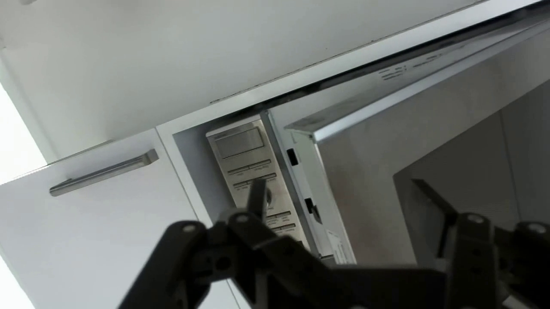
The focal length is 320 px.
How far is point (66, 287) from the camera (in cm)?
58.5
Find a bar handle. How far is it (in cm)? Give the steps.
Position in the image: (103, 171)
Edge pixels: (49, 192), (157, 154)
Span in the image = sqrt((157 - 49)**2 + (192 - 154)**2) = 114 px
True span ~ 17.4 cm
Distance from the camera = focal length * true span / span in the image = 320 * 17.4 / 114 = 48.8 cm
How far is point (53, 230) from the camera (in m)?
0.54
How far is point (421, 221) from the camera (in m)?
0.15
